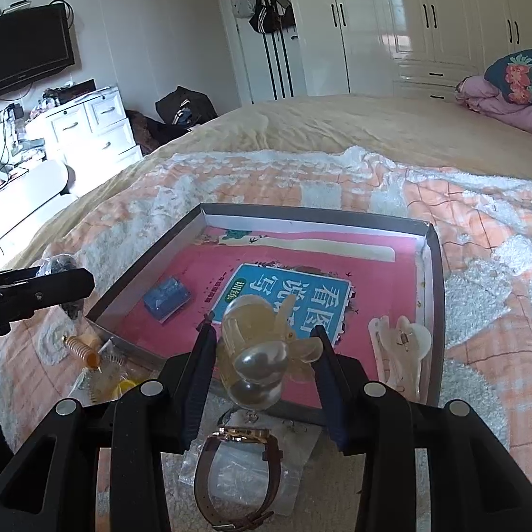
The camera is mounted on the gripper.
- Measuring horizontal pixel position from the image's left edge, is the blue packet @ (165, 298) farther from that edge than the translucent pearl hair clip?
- No
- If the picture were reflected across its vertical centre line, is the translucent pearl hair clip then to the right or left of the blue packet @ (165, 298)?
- Left
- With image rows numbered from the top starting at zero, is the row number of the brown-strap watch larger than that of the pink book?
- Yes
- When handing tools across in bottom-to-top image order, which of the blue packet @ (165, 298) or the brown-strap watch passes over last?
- The blue packet
